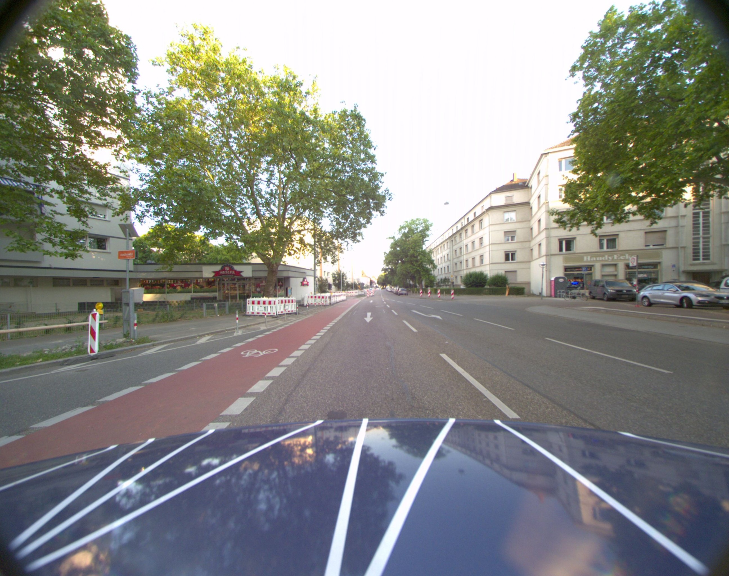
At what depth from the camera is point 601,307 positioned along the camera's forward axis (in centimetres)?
1643

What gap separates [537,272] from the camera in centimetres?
3423

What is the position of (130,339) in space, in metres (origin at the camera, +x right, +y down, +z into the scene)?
(-7.73, 1.58, 8.38)

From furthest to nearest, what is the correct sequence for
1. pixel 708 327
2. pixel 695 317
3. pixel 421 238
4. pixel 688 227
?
pixel 421 238 > pixel 688 227 > pixel 695 317 > pixel 708 327

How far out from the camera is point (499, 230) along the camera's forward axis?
128 ft

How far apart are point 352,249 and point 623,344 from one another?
82.8 ft

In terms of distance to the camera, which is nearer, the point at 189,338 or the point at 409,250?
the point at 189,338

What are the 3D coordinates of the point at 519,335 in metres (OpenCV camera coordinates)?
(5.09, 1.48, 8.47)

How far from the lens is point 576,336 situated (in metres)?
8.49

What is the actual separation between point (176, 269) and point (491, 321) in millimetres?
27535

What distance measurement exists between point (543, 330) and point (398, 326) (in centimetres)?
547

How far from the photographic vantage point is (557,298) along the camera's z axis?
2728cm

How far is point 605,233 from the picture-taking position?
27126mm

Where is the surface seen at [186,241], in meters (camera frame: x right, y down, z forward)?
(-16.48, -4.54, 23.50)

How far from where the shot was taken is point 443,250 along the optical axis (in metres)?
70.0

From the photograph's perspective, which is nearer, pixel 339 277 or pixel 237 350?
pixel 237 350

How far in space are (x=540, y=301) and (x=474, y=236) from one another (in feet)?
85.7

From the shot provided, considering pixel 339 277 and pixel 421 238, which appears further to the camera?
pixel 339 277

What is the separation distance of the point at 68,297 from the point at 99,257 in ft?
12.6

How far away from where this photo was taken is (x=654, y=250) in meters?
25.7

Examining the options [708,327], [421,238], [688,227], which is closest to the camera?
[708,327]

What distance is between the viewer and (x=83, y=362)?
6454 millimetres

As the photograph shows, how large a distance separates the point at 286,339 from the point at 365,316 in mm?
7199
